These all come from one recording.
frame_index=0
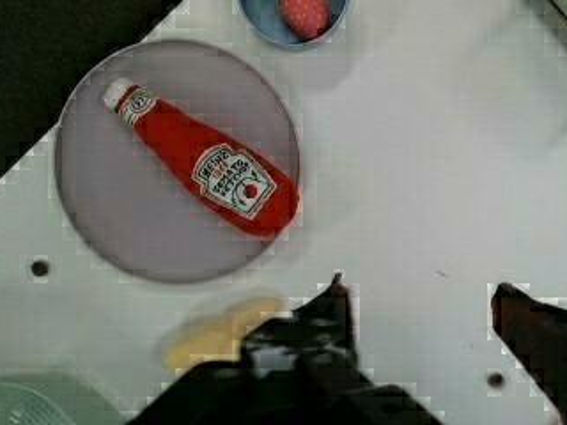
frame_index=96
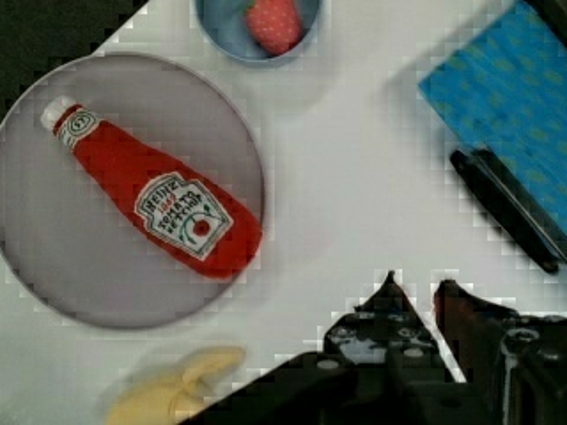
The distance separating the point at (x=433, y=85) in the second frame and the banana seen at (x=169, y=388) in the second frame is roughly 36.8 centimeters.
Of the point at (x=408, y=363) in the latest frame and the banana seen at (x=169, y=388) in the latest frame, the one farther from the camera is the banana seen at (x=169, y=388) in the latest frame.
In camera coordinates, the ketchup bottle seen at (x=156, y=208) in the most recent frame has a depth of 47.3 centimeters.
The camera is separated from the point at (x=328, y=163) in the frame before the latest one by 58.9 centimeters.
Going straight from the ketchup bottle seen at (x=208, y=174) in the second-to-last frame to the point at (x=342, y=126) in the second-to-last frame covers 15.4 centimeters.
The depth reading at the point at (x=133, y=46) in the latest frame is 51.4 centimeters.
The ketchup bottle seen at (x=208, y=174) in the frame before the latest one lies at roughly 54.0 centimeters from the camera.
